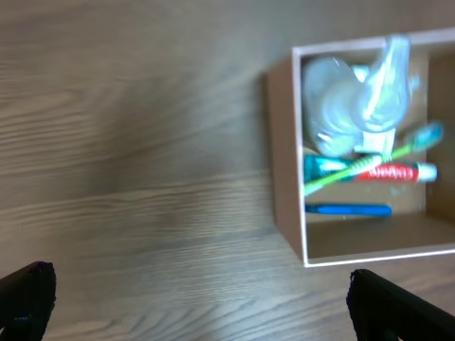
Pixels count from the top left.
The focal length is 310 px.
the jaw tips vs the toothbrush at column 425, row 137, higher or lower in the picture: lower
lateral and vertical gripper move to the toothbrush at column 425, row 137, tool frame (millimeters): right by 249 and down by 42
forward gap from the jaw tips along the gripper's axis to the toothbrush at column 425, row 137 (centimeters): 24.9
